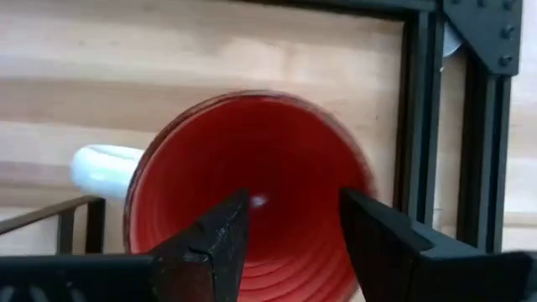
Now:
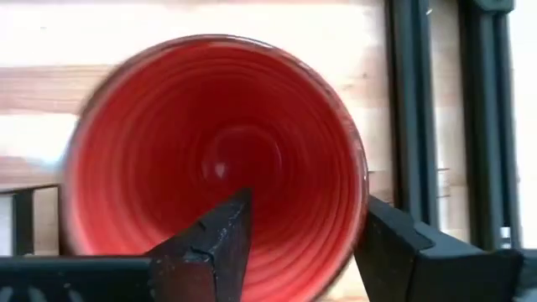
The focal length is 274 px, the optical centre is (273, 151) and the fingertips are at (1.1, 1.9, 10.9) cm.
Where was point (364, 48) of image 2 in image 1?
[378, 92]
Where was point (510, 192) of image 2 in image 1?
[495, 230]
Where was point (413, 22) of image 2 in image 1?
[426, 76]
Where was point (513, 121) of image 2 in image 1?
[505, 166]
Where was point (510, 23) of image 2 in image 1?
[512, 86]
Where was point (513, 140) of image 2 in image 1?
[503, 185]
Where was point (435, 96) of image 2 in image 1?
[438, 142]
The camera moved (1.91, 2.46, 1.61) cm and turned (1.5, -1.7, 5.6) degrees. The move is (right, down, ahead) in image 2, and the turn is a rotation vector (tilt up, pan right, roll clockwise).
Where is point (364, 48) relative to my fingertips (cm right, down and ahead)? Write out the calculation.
Same point in image 1: (378, 92)
Lens distortion: small
With the camera's turn undone = (378, 92) rotated by (-1.5, 1.7, -5.6) degrees = (381, 88)
Disparity in y = 88 − 48 = 40 px
Pixels from centre = 88 − 151 = -63 px
Depth = (focal length × move down − pixels from centre × move ahead) ÷ disparity = (274 × 2.46 − (-63) × 1.61) ÷ 40 = (674.04 − (-101.43)) ÷ 40 = 775.47 ÷ 40 = 19.4 cm
Right of the camera = (x − centre x) × depth ÷ focal length = (364 − 273) × 19.4 ÷ 274 = 6.4 cm
Down from the camera = (y − centre y) × depth ÷ focal length = (48 − 151) × 19.4 ÷ 274 = -7.3 cm
Offset = (right, down, depth) − fingertips = (6.4, -7.3, 19.4) − (1.1, 1.9, 10.9) = (5.3, -9.2, 8.5) cm
Would the fingertips close on that exact spot? no
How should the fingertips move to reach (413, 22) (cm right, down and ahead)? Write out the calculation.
Same point in image 1: (426, 76)
Lens distortion: small
With the camera's turn undone = (426, 76) rotated by (-1.5, 1.7, -5.6) degrees = (428, 67)
Disparity in y = 67 − 22 = 45 px
Pixels from centre = 67 − 151 = -84 px
Depth = (focal length × move down − pixels from centre × move ahead) ÷ disparity = (274 × 2.46 − (-84) × 1.61) ÷ 45 = (674.04 − (-135.24)) ÷ 45 = 809.28 ÷ 45 = 18.0 cm
Right of the camera ≈ 9.3 cm
Down from the camera ≈ -8.6 cm
Offset = (right, down, depth) − fingertips = (9.3, -8.6, 18.0) − (1.1, 1.9, 10.9) = (8.2, -10.5, 7.1) cm
Would the fingertips close on that exact spot? no
